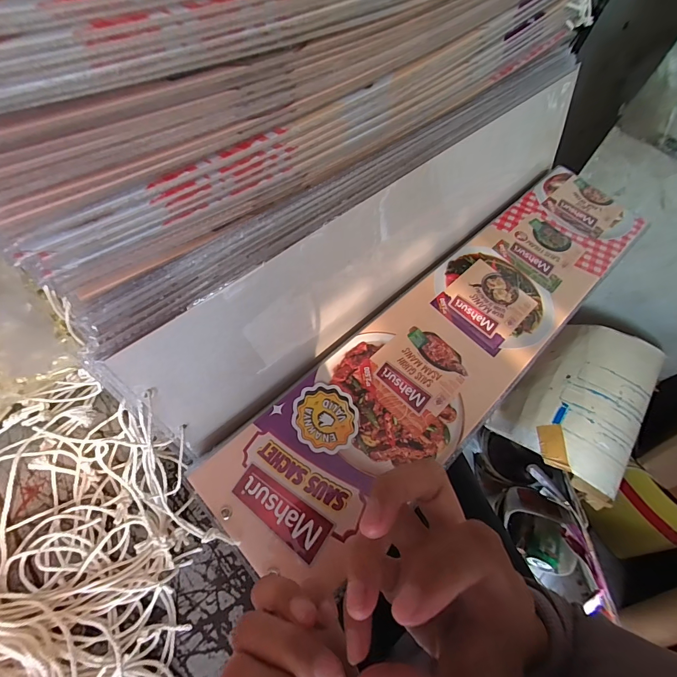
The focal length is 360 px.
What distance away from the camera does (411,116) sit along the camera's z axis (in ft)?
1.010

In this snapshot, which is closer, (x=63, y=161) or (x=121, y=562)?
(x=63, y=161)

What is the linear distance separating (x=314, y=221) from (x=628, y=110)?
0.702m

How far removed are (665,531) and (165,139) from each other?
3.654 feet

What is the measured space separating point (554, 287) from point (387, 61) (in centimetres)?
26.5

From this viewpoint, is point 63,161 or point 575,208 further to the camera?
point 575,208

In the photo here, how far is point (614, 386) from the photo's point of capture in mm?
744

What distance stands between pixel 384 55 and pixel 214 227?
172 millimetres

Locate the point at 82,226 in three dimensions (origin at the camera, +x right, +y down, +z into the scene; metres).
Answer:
(-0.134, -0.059, 0.186)

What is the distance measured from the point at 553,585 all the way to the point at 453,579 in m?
1.177

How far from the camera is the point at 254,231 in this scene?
9.77 inches

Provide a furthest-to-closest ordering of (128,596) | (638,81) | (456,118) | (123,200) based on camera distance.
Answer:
(638,81) > (456,118) > (128,596) > (123,200)

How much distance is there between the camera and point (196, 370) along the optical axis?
0.787 feet

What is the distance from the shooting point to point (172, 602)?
246 mm

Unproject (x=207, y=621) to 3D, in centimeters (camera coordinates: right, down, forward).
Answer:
(-8.9, 19.3, 24.3)

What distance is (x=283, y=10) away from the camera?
171 millimetres

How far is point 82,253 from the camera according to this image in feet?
0.634

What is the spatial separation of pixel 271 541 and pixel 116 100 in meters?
0.265

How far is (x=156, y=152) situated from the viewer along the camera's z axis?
0.618 ft

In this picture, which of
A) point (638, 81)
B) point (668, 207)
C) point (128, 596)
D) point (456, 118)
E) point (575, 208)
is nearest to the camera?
point (128, 596)

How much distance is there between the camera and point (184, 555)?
260 millimetres

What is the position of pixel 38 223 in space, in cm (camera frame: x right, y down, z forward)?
(-14.5, -5.6, 17.2)
